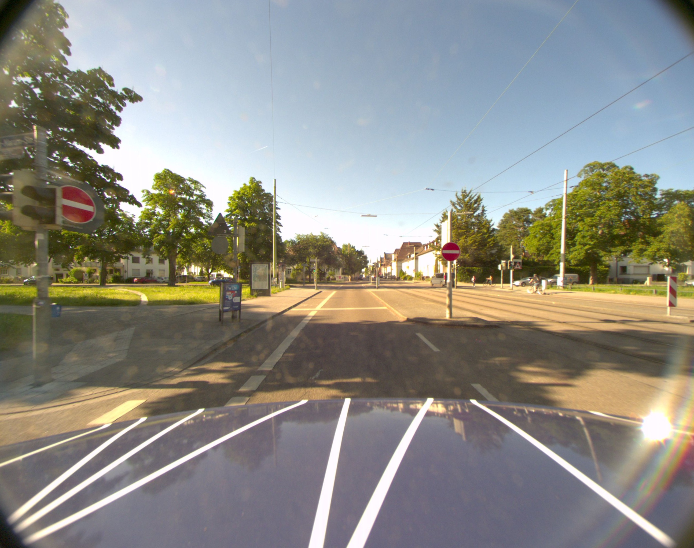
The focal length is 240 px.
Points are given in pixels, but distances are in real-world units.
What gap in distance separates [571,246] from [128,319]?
35.9 metres

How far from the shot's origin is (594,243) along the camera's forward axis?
23.7 meters

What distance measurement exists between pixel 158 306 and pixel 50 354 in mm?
6906

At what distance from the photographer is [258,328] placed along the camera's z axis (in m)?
7.55

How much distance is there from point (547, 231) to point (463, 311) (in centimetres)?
2611

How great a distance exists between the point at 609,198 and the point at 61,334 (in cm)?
4308

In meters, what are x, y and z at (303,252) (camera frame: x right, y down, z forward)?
(-7.89, -3.76, 44.42)

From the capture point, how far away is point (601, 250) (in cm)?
2328

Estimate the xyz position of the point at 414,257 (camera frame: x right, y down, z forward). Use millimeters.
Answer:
(21820, -5202, 78888)

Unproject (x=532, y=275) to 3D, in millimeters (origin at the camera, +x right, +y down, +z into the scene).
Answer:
(31762, 332, 41672)

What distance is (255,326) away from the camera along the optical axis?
7.90m

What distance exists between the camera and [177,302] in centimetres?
1266

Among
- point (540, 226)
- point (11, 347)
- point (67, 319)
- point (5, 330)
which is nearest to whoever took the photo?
point (11, 347)

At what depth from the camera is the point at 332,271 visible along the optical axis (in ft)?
201

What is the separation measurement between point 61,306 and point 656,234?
4382 cm

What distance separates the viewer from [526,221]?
197ft

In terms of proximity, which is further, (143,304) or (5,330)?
(143,304)

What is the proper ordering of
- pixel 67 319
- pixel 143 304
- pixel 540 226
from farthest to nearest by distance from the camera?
1. pixel 540 226
2. pixel 143 304
3. pixel 67 319

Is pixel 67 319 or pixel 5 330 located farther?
pixel 67 319

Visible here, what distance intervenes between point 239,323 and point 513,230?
7009 cm

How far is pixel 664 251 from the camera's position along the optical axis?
2033cm

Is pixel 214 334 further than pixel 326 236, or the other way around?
pixel 326 236

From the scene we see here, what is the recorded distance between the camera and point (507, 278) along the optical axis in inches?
1660
